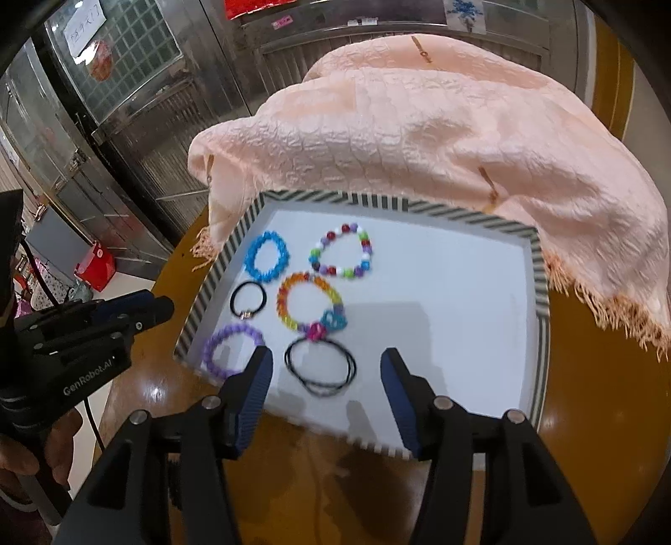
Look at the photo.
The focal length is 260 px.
In this image, is the spot at pixel (412, 286) over 10 cm away from the camera?
Answer:
Yes.
How far from the spot at pixel (350, 307) is the spot at pixel (196, 221) in cm? No need to be exact.
Answer:
32
quick check: the spot at pixel (398, 476) or the spot at pixel (350, 307) closer to cam?
Answer:
spot at pixel (398, 476)
How far is the spot at pixel (174, 133) from me, looking through this camera in cm? No need to be exact.
Answer:
64
The spot at pixel (514, 239) farther than the spot at pixel (477, 412) by in cm? No need to be exact.
Answer:
5
the camera and the spot at pixel (196, 221) more than 67 cm apart?
Answer:
No.
Compute the norm of the vector from the spot at pixel (398, 476) to the spot at pixel (477, 412). Use cm. No need to be exact.
Answer:
8
how far is the spot at pixel (514, 239) from the spot at pixel (174, 133) in real life
Use cm. No need to be exact.
Answer:
95
